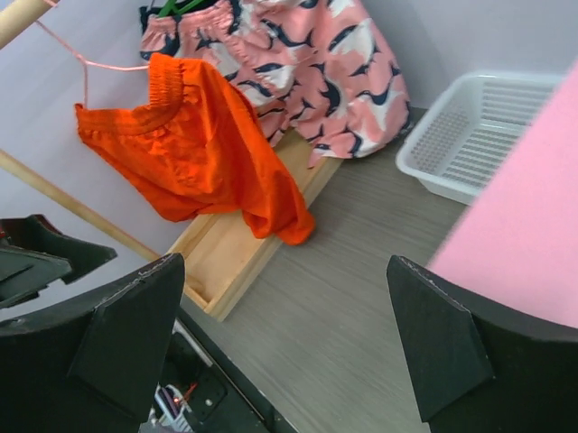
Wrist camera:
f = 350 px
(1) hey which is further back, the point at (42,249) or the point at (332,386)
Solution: point at (332,386)
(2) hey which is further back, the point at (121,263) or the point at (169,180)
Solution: point at (121,263)
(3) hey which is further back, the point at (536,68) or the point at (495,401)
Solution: point at (536,68)
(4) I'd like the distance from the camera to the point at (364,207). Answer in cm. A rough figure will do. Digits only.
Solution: 75
